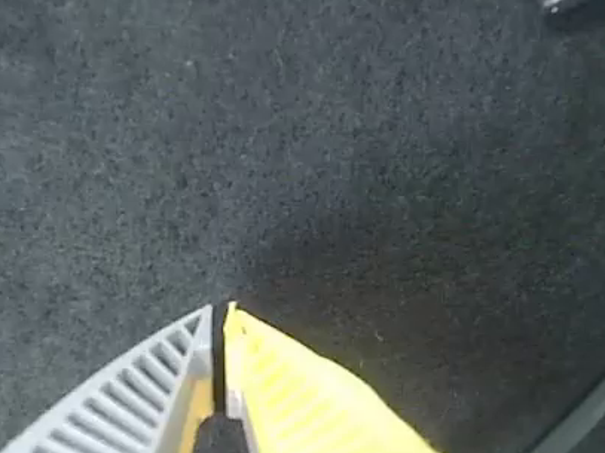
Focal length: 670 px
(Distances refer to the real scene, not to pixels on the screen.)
Find the distance between the spot at pixel column 286, row 372 and the spot at pixel column 595, row 107. Round it. Spell it out.
Answer:
seven centimetres
Does the gap between the lens and the spot at pixel column 26, row 196 exceed 23 centimetres?
Answer:
no
The spot at pixel column 308, row 305 vs the spot at pixel column 286, row 372: how much deeper into the scene is the first? Round it. Spell it out.
Answer:
three centimetres
